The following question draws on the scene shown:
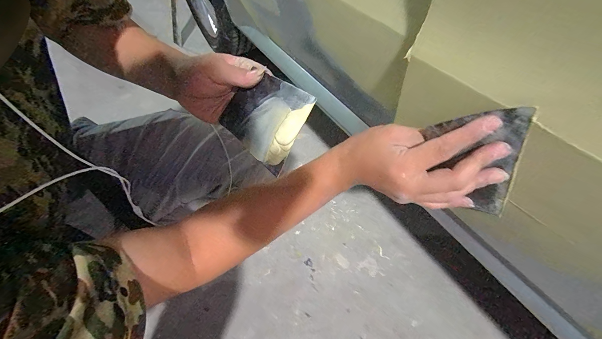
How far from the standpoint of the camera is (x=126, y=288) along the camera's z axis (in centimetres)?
22.1

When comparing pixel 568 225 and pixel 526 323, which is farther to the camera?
pixel 526 323

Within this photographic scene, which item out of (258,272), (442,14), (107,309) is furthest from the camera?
(258,272)

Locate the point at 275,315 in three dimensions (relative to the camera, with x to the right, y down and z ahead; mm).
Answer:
(-56, 321, 565)

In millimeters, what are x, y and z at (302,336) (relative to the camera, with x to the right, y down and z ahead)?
(2, 350, 538)

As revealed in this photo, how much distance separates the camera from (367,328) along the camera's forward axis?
543 millimetres

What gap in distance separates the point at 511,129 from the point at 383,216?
1.633ft

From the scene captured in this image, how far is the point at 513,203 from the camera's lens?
0.254m

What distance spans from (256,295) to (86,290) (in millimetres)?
451

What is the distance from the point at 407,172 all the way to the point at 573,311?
0.258 m

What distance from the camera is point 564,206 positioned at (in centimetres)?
21.7

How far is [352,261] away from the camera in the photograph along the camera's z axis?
2.040ft

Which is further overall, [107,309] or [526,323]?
[526,323]

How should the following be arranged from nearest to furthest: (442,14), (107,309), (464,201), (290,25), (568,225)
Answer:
(107,309), (568,225), (464,201), (442,14), (290,25)

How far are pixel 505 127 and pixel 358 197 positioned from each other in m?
0.521

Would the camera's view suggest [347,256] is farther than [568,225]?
Yes

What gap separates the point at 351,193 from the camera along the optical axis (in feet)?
2.397

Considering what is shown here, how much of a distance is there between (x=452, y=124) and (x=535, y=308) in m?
0.304

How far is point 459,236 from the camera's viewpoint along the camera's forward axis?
398mm

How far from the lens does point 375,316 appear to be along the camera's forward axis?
55.5cm

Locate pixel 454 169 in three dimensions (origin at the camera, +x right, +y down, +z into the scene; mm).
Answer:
(139, 0, 232)

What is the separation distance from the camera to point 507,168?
0.771 ft

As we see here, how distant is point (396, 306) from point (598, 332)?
33.7 centimetres
